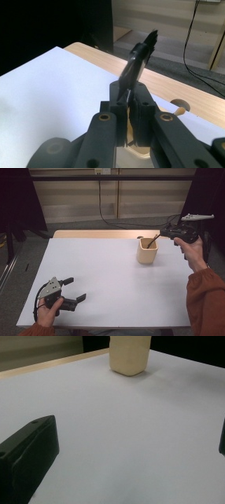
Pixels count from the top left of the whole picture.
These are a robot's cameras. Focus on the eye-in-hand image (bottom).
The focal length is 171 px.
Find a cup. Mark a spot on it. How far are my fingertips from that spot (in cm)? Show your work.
Where the fingertips would meet: at (137, 419), depth ≈ 11.2 cm
Cup: at (130, 349), depth ≈ 38.8 cm
Ahead = object depth - fingertip depth = 38.8 - 11.2 = 27.6 cm
Right of the fingertips ≈ 0.9 cm
Down from the fingertips ≈ -14.4 cm
Straight-line distance = sqrt(ahead^2 + right^2 + down^2) = sqrt(27.6^2 + 0.9^2 + (-14.4)^2) = 31.1 cm
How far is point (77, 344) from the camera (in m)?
1.795
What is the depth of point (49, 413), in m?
0.280
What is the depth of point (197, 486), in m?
0.189
